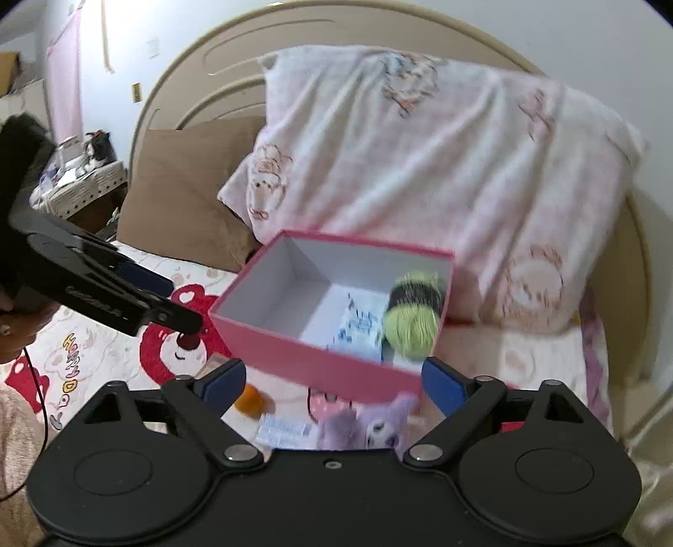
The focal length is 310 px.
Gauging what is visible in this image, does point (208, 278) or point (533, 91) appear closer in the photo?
point (533, 91)

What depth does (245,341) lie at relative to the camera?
393 millimetres

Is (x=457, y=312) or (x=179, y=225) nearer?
(x=457, y=312)

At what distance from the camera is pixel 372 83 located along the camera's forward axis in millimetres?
392

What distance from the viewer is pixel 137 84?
2.869 ft

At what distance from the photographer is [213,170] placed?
0.599 meters

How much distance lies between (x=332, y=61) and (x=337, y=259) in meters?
0.333

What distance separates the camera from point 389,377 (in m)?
0.308

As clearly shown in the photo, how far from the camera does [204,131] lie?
2.141 ft

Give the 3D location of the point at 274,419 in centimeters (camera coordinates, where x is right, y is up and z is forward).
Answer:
(-7.2, -15.8, 36.4)

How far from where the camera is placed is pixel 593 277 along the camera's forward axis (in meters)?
0.431

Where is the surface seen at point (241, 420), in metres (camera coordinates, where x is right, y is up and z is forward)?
(-0.123, -0.171, 0.385)

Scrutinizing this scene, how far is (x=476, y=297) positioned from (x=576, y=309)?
0.681 feet

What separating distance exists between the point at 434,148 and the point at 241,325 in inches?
13.73

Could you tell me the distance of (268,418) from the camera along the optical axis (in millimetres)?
368

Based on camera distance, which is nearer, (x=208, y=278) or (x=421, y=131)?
(x=421, y=131)

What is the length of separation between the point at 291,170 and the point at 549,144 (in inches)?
15.77
